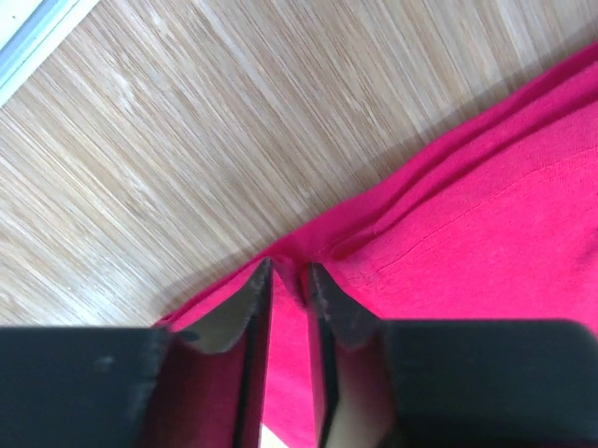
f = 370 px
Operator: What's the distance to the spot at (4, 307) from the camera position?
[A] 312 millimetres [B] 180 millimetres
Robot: B
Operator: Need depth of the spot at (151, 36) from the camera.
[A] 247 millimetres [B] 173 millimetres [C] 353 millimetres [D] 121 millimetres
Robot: D
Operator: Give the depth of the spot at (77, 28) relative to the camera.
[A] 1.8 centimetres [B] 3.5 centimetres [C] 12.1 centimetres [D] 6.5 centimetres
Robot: C
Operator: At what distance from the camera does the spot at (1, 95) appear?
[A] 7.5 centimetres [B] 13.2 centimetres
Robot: B
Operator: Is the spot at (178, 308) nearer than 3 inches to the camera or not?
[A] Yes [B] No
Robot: B
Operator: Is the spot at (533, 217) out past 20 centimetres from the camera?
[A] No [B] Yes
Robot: A
